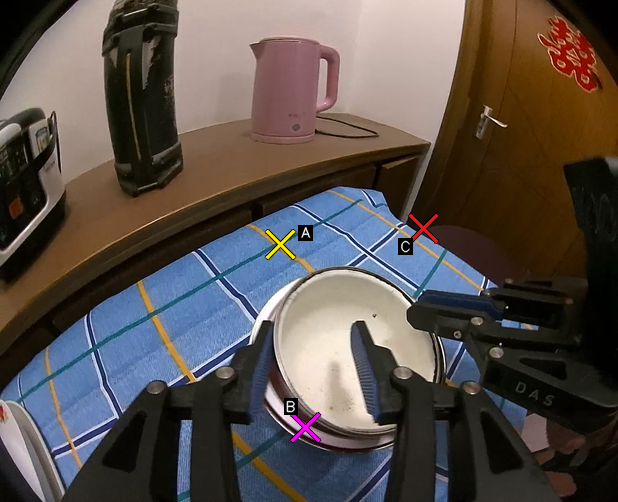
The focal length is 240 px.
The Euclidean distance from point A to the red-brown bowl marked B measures 211 millimetres.
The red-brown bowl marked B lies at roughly 100 millimetres from the camera.
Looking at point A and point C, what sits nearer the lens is point A.
